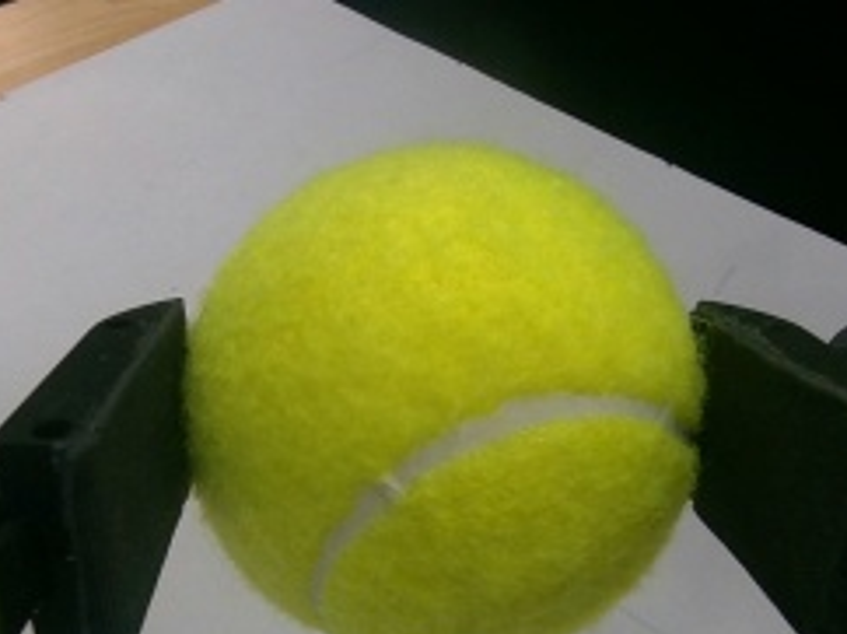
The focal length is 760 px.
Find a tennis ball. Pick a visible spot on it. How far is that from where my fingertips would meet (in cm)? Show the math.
Where the fingertips would meet: pixel (421, 387), depth ≈ 10.8 cm
Tennis ball: pixel (446, 376), depth ≈ 6.6 cm
Ahead = object depth - fingertip depth = 6.6 - 10.8 = -4.2 cm
Right of the fingertips ≈ 0.0 cm
Down from the fingertips ≈ 0.1 cm
Total distance = √(ahead² + right² + down²) = √((-4.2)² + 0.0² + 0.1²) = 4.2 cm
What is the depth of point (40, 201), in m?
0.29
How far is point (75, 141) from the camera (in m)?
0.32
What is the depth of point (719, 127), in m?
0.81
